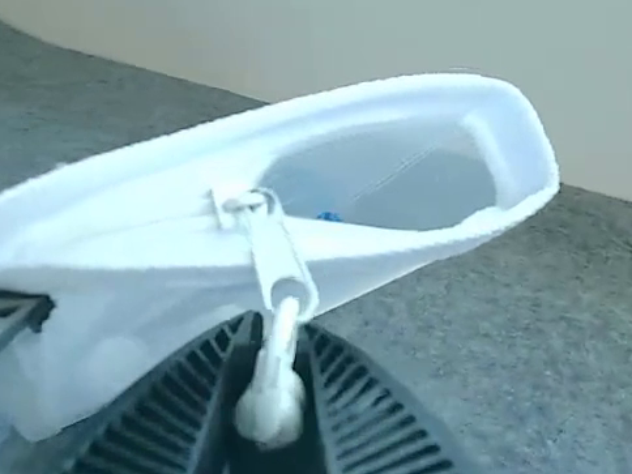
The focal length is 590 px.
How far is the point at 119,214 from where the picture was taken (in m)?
0.122

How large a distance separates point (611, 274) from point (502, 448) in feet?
0.476

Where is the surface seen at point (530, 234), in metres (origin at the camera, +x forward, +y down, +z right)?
(0.377, -0.002, 0.136)

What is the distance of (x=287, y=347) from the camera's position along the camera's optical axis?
11.2 centimetres

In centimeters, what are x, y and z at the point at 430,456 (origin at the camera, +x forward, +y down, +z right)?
(8.6, 3.2, 1.6)

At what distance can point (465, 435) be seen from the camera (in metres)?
0.266

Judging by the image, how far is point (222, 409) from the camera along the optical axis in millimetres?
102

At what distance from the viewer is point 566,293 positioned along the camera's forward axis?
0.333 meters

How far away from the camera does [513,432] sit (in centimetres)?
26.7

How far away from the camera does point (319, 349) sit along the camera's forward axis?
4.64 inches

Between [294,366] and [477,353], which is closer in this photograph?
[294,366]

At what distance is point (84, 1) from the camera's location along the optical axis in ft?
1.701

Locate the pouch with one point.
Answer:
(269, 184)

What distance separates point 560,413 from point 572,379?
2.2 cm

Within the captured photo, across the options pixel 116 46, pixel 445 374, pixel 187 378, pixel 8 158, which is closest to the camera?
pixel 187 378

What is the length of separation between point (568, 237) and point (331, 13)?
227 millimetres

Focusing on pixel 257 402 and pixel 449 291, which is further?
pixel 449 291
